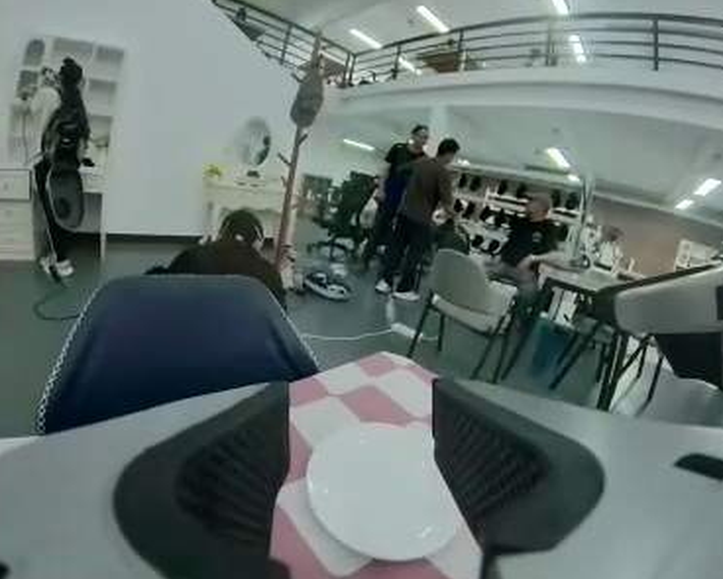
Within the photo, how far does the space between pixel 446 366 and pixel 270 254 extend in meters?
2.46

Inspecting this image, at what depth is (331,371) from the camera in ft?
1.44

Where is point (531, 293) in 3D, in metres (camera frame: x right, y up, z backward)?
(1.353, -0.063, -2.204)

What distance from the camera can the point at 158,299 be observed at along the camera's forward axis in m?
0.40

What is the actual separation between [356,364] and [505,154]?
5449mm

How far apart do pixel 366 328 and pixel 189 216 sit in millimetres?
2311

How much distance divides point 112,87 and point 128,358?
3033 mm

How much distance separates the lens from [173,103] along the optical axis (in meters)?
2.29

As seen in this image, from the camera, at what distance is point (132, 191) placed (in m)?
2.39

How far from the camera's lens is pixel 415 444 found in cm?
33.2

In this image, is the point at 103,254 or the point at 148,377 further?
the point at 103,254

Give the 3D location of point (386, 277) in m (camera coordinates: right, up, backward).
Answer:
(0.258, 0.121, -3.115)

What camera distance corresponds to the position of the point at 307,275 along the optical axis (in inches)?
106.82

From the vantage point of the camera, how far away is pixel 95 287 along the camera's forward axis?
1.70 m

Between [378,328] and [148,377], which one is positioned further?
[378,328]

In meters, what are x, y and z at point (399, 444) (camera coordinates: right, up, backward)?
(0.043, -0.179, -0.329)

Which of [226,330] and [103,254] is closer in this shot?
[226,330]

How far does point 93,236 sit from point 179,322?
3.11 m

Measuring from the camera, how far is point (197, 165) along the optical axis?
2.76m

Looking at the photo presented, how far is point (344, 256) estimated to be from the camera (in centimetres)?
415.5

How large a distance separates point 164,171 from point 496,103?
13.167ft

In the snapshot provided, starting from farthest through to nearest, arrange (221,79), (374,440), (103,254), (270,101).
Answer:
(270,101) > (221,79) > (103,254) > (374,440)

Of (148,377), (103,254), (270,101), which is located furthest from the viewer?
(270,101)
